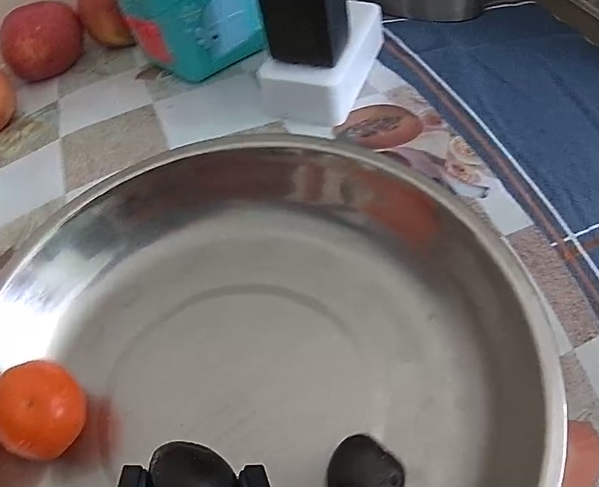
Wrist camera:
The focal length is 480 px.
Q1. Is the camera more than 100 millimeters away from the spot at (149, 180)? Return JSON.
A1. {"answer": true}

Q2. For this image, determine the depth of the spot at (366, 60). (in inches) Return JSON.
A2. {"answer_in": 11.4}

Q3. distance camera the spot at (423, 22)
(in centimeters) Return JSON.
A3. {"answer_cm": 34.6}

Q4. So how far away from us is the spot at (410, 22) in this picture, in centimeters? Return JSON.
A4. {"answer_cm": 34.7}

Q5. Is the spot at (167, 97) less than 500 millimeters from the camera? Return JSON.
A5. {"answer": true}

